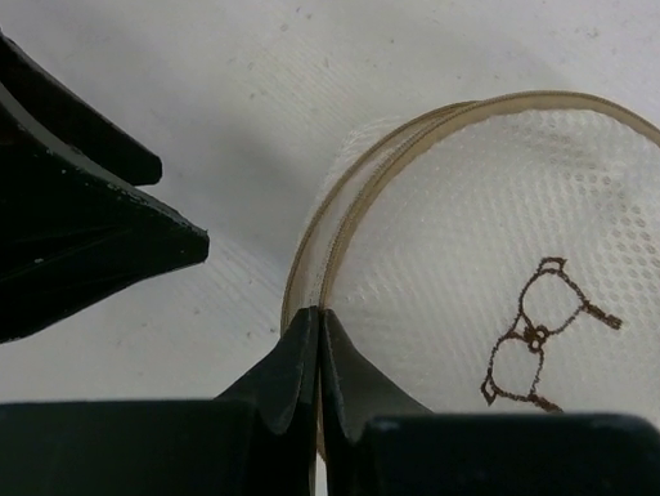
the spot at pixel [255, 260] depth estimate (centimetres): 30.8
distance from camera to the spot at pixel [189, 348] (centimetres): 31.5
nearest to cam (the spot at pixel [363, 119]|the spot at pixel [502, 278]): spot at pixel [502, 278]
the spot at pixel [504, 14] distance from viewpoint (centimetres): 28.5
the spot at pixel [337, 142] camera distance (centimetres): 29.9
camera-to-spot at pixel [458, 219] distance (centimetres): 16.3
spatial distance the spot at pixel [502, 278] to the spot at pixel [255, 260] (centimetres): 17.2
